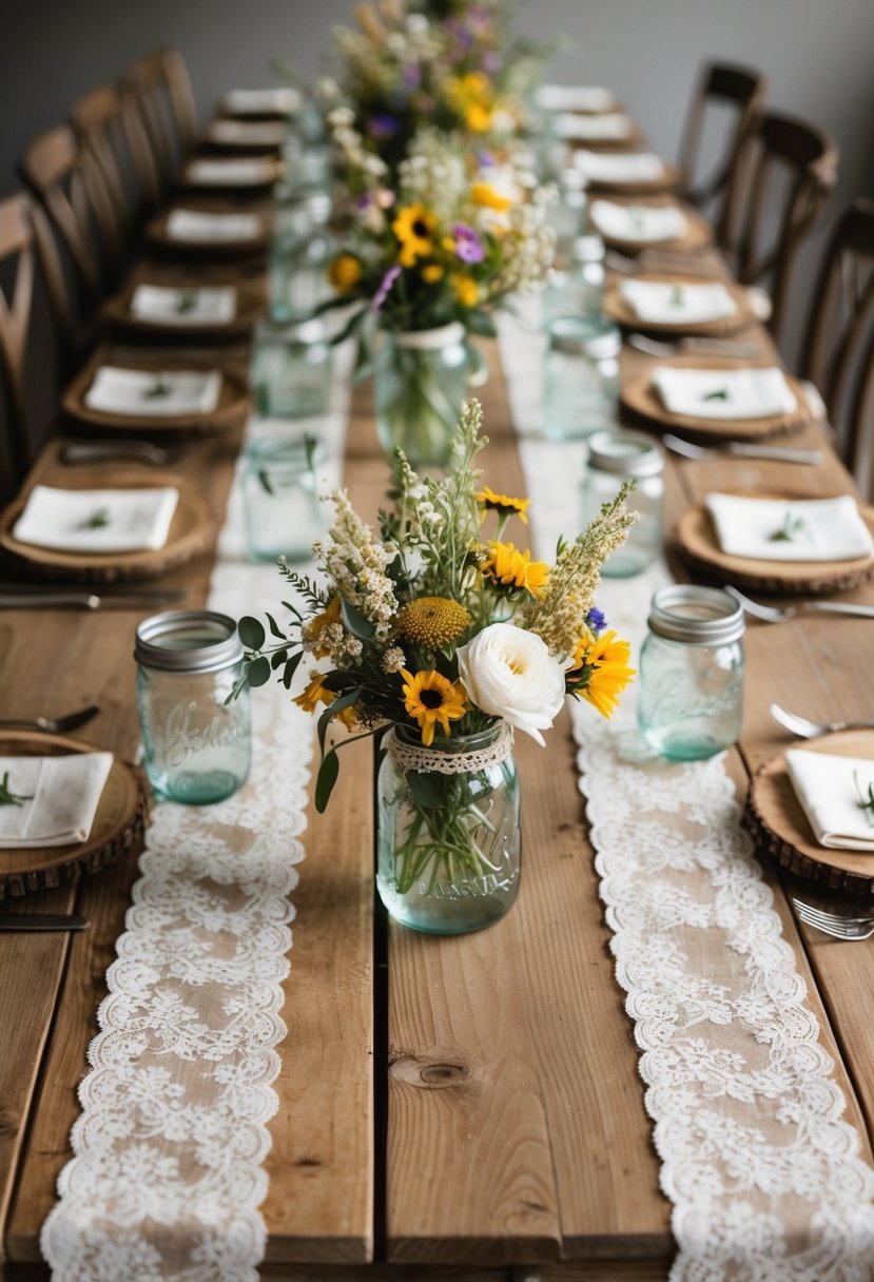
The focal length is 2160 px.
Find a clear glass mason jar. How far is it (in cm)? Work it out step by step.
Location: (449, 830)
Edge pixels: (446, 932), (453, 735)
Size in pixels = sqrt((453 - 446)^2 + (932 - 735)^2) = 197 px
Physical size ≈ 16.4 cm
Depth = focal length * physical size / size in pixels = 2160 * 16.4 / 197 = 179.8 cm
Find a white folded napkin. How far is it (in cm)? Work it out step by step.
Location: (96, 520)
Edge pixels: (16, 522), (172, 517)
Size in pixels = sqrt((172 - 16)^2 + (522 - 517)^2) = 156 px
Physical size ≈ 17.7 cm
Depth = focal length * physical size / size in pixels = 2160 * 17.7 / 156 = 245.1 cm
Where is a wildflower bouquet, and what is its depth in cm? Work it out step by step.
Location: (444, 671)
Edge pixels: (432, 928), (470, 402)
Size in pixels = sqrt((470 - 432)^2 + (928 - 402)^2) = 527 px
Physical size ≈ 42.5 cm
Depth = focal length * physical size / size in pixels = 2160 * 42.5 / 527 = 174.2 cm
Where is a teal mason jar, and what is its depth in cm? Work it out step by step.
Location: (192, 705)
Edge pixels: (185, 610), (200, 802)
Size in pixels = sqrt((200 - 185)^2 + (802 - 610)^2) = 193 px
Physical size ≈ 17.4 cm
Depth = focal length * physical size / size in pixels = 2160 * 17.4 / 193 = 194.7 cm
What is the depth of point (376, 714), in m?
1.737
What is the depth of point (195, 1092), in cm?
167.3
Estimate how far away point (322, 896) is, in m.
1.861
